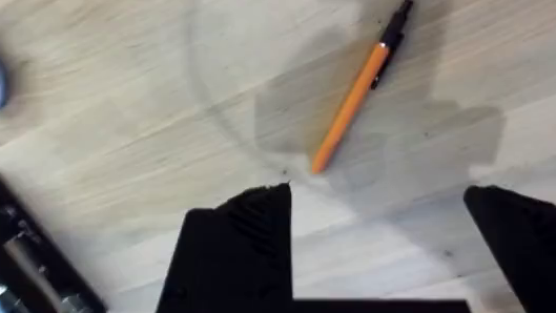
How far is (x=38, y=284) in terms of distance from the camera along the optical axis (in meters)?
0.379

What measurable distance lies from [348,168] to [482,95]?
0.114 meters

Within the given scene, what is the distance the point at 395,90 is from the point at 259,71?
105mm

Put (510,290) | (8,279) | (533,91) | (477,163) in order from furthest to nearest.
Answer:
1. (8,279)
2. (510,290)
3. (477,163)
4. (533,91)

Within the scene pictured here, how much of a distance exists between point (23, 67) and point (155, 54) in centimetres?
12.0

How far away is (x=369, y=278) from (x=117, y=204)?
24.8 cm

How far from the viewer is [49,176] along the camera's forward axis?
369 mm

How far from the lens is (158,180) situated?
35.0 centimetres

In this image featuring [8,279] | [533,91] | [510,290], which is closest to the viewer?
[533,91]

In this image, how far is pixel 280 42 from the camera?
28.7 cm

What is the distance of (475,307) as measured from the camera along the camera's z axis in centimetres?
34.7

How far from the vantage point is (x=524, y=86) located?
0.882 feet

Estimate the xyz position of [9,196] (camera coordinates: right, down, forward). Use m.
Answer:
(-0.258, 0.039, 0.379)

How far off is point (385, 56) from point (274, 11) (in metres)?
0.086

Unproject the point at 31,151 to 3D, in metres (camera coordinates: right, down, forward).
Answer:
(-0.227, -0.004, 0.362)

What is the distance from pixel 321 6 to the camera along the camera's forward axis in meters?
0.273

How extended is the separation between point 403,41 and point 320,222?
0.538 ft

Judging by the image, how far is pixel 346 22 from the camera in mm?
274

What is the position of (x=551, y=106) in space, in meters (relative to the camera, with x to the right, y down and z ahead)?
(0.198, -0.036, 0.271)

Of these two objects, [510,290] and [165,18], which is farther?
[510,290]

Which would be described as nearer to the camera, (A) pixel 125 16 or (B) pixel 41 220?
(A) pixel 125 16

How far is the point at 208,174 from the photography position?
13.35 inches

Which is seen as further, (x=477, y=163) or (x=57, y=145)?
(x=57, y=145)
